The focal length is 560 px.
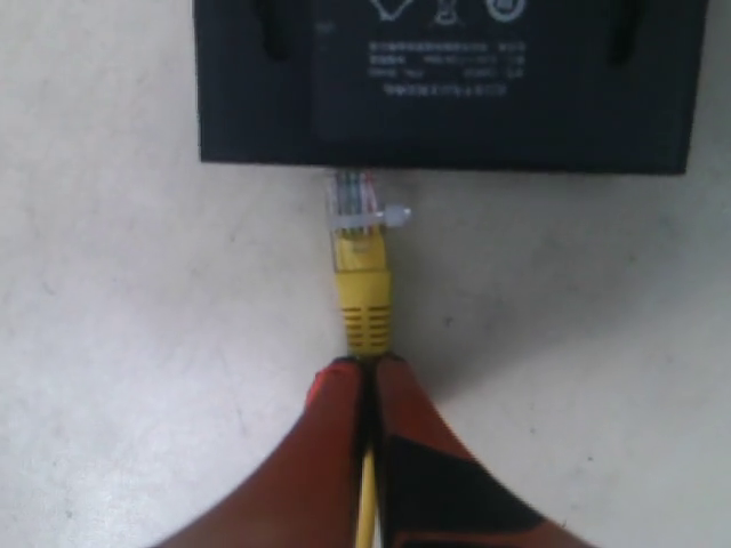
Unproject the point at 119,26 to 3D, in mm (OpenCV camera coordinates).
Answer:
(-49, -44, 114)

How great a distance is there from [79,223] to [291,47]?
0.06 meters

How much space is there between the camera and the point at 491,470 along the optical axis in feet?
0.43

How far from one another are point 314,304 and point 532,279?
0.05m

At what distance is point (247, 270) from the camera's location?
123 millimetres

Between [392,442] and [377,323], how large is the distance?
3.7cm

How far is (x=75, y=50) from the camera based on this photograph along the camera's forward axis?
4.53 inches

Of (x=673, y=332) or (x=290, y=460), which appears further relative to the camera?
(x=673, y=332)

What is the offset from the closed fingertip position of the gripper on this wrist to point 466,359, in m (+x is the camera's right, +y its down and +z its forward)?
(0.021, -0.007, 0.007)

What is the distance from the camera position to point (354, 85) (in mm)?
95

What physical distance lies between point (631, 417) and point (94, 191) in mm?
129

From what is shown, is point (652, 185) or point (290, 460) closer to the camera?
point (290, 460)

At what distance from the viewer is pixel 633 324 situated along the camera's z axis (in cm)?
12.5

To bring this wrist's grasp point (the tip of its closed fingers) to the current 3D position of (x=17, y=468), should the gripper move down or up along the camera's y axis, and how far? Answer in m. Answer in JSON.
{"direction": "down", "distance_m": 0.020}

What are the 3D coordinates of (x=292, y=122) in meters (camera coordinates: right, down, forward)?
(-0.012, -0.022, 0.097)

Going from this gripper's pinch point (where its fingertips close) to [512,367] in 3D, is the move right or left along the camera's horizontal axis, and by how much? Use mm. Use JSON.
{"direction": "right", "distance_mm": 32}

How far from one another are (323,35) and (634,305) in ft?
0.28

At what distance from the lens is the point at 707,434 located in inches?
5.10

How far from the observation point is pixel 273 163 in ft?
0.33

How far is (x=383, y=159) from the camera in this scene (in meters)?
0.10

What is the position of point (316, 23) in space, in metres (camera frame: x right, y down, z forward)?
(-0.008, -0.037, 0.094)

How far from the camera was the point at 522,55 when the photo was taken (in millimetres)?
94

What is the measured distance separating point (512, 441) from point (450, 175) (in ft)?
0.21

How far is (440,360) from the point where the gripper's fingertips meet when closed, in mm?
18

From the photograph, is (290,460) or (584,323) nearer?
(290,460)
